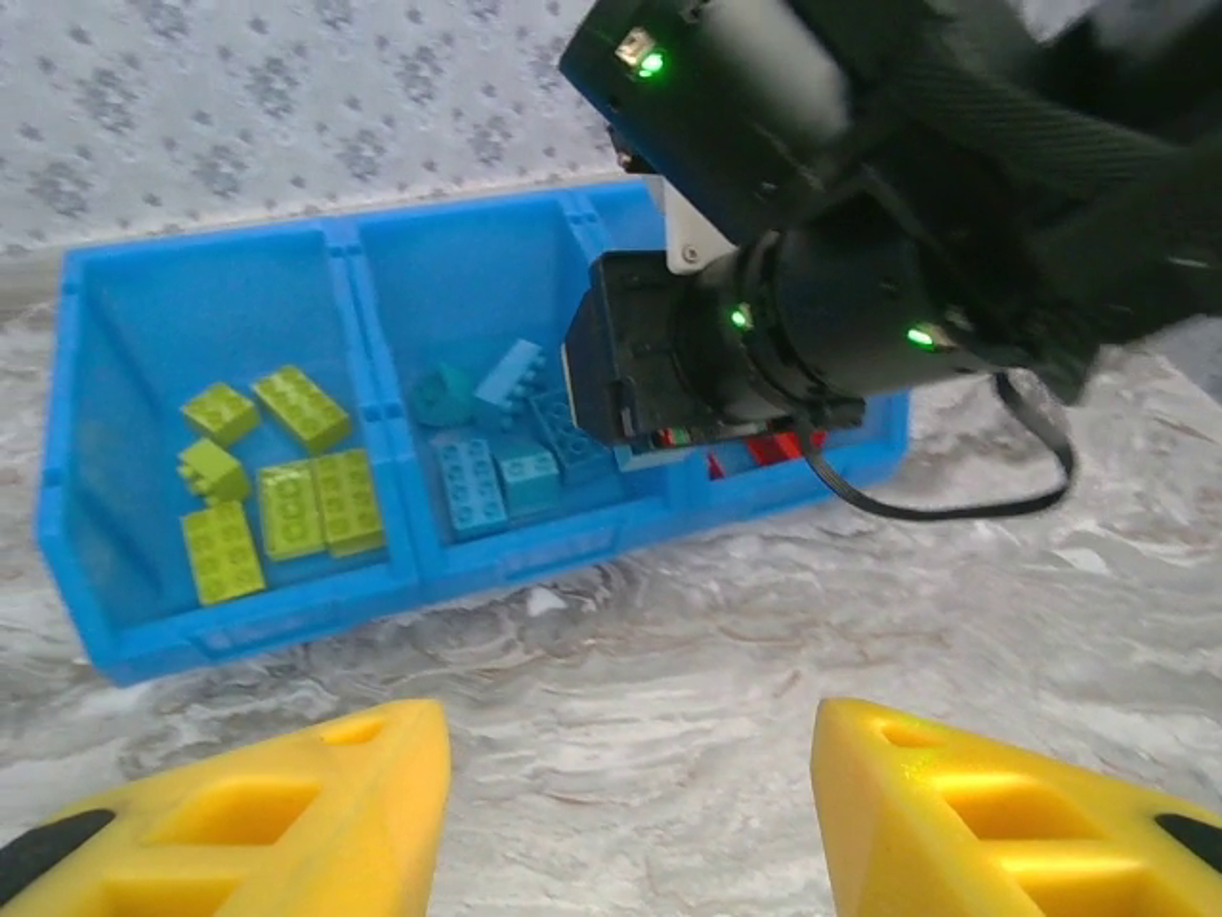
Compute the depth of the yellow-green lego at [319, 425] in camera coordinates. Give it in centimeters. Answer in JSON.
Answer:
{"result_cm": 47.8}
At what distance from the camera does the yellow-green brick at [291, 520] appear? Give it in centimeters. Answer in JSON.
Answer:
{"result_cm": 44.1}
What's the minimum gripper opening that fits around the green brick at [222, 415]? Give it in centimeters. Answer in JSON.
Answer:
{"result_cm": 3.5}
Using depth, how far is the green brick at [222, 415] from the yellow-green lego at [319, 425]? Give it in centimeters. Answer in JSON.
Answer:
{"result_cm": 6.1}
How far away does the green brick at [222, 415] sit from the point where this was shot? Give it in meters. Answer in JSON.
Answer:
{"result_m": 0.473}
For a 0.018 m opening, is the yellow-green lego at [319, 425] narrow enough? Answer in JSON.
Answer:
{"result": false}
